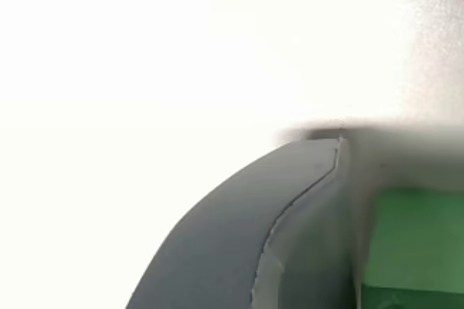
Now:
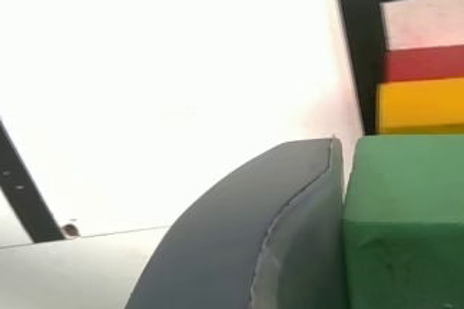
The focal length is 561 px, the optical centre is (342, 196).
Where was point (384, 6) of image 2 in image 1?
out of view
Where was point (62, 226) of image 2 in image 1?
out of view
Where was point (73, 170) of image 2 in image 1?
out of view
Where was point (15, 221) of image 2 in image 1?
out of view
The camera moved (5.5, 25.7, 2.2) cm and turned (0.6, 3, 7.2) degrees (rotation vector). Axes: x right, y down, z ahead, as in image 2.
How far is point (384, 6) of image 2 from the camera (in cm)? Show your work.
Match in image 1: out of view, so can't triangulate
Estimated depth ≈ 23.1 cm
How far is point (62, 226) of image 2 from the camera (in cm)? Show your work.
Match in image 1: out of view, so can't triangulate
Estimated depth ≈ 29.7 cm
